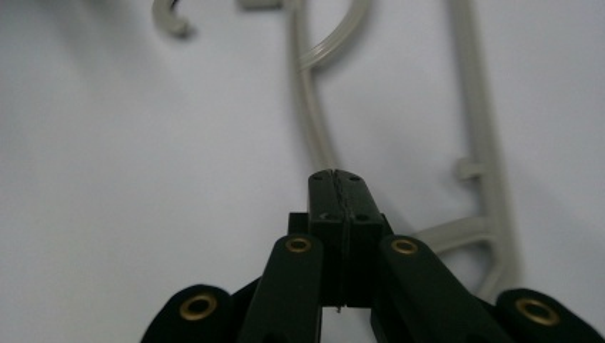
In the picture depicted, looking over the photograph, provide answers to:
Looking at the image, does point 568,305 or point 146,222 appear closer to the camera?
point 568,305

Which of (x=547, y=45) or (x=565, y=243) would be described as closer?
(x=565, y=243)

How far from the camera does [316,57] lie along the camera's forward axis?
0.17m

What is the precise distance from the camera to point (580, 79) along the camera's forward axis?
5.94 inches

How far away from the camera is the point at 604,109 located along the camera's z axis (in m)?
0.14

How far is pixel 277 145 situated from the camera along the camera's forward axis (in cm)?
15.6

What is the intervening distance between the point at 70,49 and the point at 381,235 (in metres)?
0.23

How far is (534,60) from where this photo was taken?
15.8 centimetres

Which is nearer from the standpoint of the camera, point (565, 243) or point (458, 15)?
point (565, 243)

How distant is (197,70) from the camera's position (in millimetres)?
181

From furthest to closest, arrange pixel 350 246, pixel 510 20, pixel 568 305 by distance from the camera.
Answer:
1. pixel 510 20
2. pixel 568 305
3. pixel 350 246

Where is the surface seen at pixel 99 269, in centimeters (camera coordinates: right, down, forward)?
(-9.4, 4.6, 14.3)

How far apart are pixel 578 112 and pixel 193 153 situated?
0.19 m

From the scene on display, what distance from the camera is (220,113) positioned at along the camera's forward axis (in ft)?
0.55

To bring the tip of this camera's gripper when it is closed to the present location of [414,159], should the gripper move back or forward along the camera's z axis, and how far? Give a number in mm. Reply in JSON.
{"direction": "forward", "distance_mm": 33}

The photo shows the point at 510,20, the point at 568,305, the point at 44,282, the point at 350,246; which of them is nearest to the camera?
the point at 350,246

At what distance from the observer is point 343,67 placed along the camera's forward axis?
0.17m

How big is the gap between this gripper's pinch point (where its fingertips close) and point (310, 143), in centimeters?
4.7

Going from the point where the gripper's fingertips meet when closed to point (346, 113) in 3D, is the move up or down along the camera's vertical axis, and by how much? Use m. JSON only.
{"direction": "up", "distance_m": 0.036}

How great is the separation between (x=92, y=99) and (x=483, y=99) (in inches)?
8.49

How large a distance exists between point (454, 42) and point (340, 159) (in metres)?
0.09

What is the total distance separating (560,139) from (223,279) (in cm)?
16.4

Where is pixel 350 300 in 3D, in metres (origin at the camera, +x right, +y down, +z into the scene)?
(0.012, 0.032, 0.076)

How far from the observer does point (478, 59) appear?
0.16m

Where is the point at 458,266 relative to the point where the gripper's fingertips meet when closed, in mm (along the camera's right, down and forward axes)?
(51, 30, 5)

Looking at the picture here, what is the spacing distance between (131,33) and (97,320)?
0.17 meters

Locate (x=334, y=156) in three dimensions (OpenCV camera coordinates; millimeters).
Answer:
(16, -7, 150)
